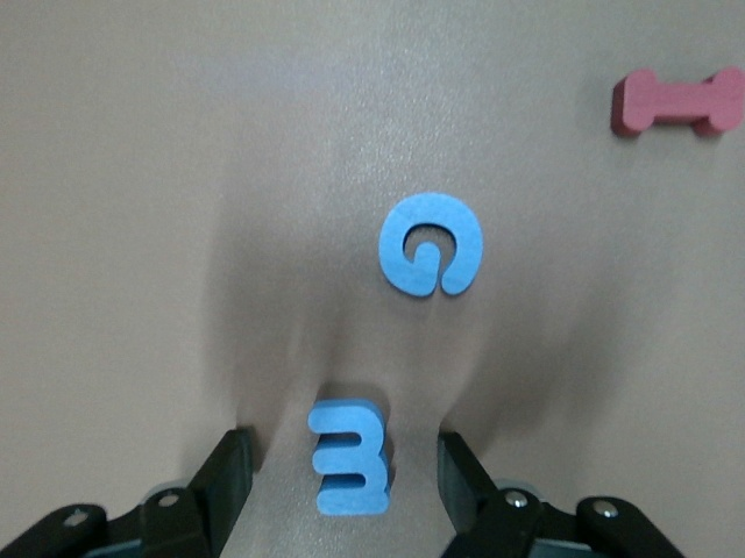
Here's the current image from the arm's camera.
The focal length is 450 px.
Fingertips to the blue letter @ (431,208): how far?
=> 9.1 centimetres
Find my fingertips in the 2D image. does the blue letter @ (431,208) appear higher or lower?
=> higher
